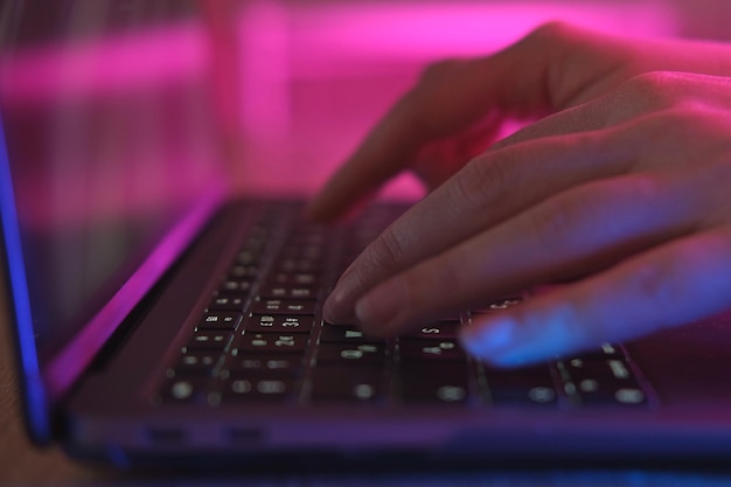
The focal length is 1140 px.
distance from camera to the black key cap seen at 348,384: 266 mm
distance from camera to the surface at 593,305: 259 mm
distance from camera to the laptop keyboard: 279 mm
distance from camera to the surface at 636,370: 272 mm
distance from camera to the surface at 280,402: 259 mm
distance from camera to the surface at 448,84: 399 mm
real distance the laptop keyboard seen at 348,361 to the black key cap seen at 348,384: 13 mm
